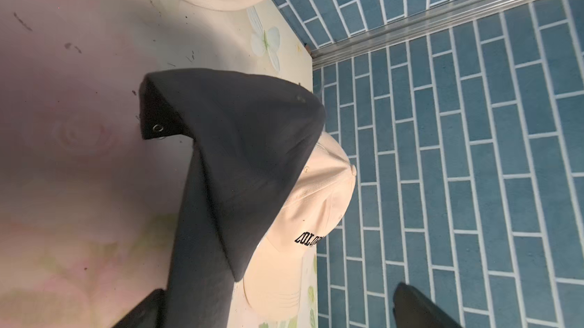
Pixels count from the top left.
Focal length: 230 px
Compute the depth of the cap near (319, 198) in camera coordinates.

30.9 cm

Can you confirm the jaws are lined up with the cap near (319, 198) to within 5 cm? (yes/no)

no

